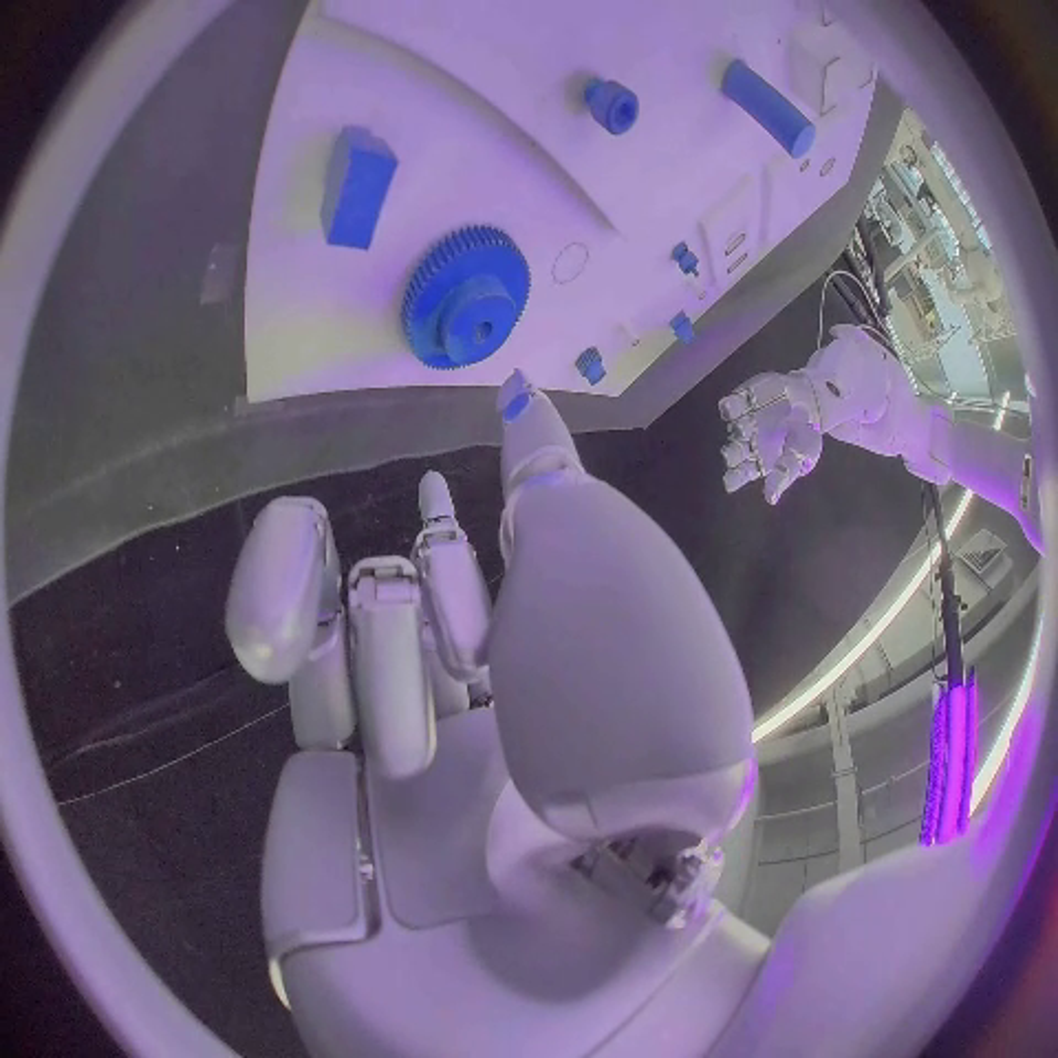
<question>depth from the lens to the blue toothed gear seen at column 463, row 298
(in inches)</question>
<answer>~3.9 in</answer>
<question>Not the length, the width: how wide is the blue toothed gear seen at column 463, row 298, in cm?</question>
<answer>~5.4 cm</answer>
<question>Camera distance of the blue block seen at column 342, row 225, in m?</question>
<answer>~0.050 m</answer>
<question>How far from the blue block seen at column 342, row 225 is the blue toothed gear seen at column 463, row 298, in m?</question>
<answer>~0.055 m</answer>
